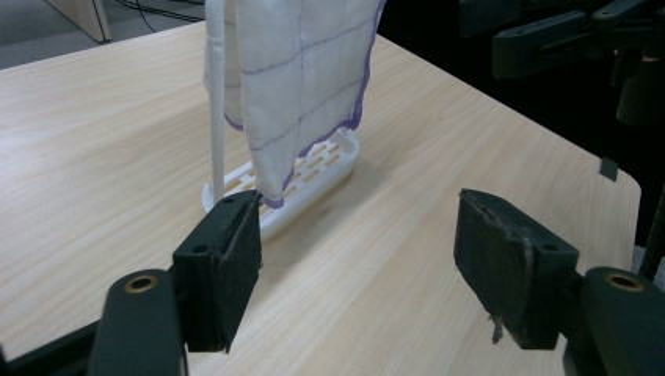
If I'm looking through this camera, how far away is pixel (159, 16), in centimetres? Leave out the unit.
164.0

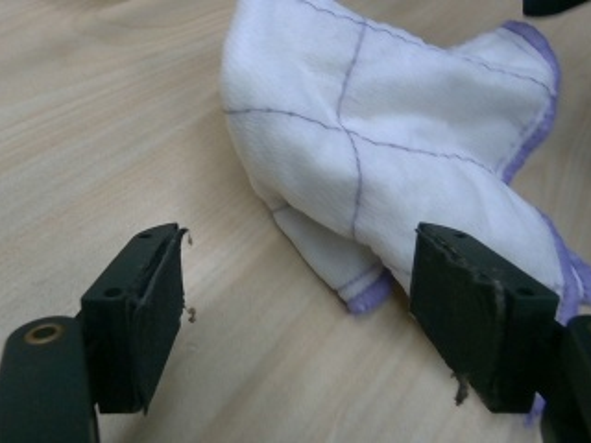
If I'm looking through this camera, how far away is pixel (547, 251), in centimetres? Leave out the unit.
12.8

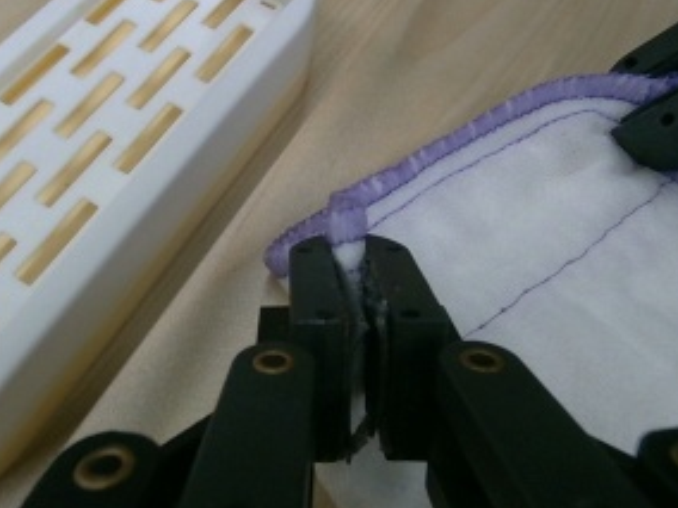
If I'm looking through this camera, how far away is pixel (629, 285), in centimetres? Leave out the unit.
10.3

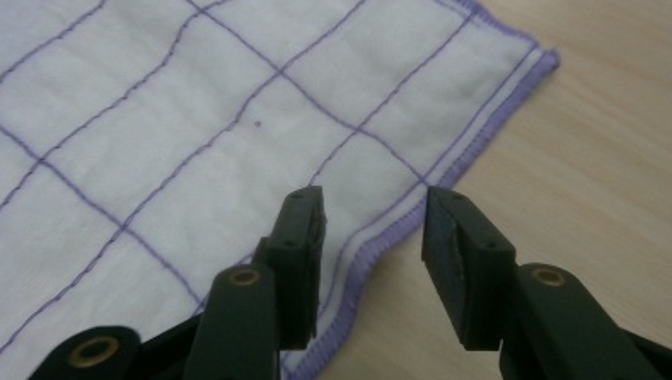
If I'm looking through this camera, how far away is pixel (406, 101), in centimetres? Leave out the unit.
16.7

